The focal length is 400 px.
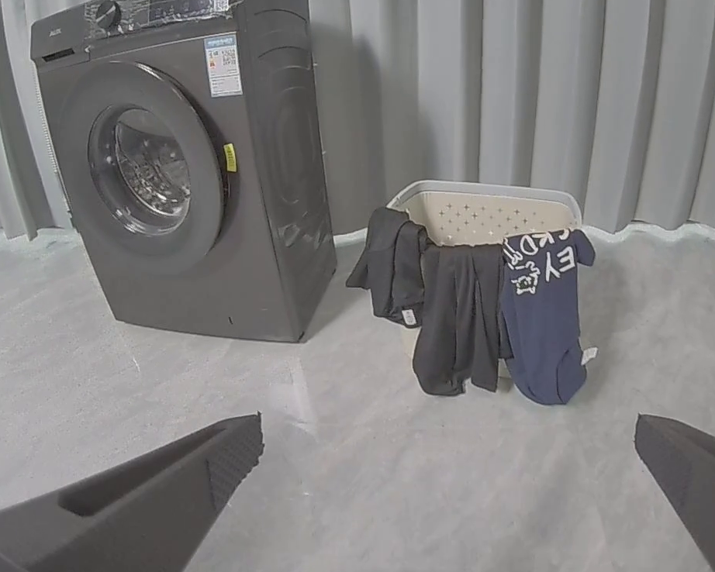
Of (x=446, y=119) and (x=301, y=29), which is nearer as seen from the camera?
(x=301, y=29)

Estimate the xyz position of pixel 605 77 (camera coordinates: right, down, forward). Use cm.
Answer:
(76.9, -65.0, 100.4)

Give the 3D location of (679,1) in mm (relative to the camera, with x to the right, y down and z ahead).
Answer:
(974, -866, 792)

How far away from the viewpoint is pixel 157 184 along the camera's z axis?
0.96 metres

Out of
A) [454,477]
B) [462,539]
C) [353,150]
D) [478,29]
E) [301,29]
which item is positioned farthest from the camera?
[353,150]

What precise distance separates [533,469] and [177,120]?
3.001ft

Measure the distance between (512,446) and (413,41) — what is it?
113.5 cm

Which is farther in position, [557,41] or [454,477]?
[557,41]

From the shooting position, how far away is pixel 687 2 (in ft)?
2.56

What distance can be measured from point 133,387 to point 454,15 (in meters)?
1.30

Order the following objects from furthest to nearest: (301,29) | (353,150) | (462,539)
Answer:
(353,150)
(301,29)
(462,539)

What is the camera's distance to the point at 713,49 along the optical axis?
0.81m

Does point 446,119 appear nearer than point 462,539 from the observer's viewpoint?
No

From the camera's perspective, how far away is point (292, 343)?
103.8cm

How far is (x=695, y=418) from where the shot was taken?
631mm

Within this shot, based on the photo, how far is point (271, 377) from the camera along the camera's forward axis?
945mm

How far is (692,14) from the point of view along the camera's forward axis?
0.79 m

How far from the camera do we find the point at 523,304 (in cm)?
64.3

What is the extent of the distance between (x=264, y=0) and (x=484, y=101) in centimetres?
75.7

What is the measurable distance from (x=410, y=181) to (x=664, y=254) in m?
0.93

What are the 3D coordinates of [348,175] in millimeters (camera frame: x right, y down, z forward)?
(-36, -370, 1340)

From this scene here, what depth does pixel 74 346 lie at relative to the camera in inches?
43.63

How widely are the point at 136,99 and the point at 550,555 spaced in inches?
42.56
